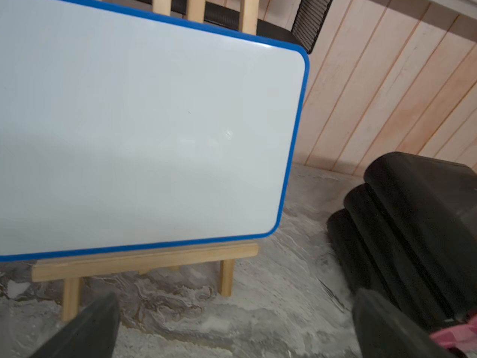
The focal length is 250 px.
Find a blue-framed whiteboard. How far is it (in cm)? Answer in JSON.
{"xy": [117, 116], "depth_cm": 19.8}
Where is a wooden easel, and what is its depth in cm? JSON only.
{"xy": [143, 264], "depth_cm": 24.6}
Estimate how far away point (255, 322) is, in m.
0.314
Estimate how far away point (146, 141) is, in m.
0.211
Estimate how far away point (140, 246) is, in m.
0.242
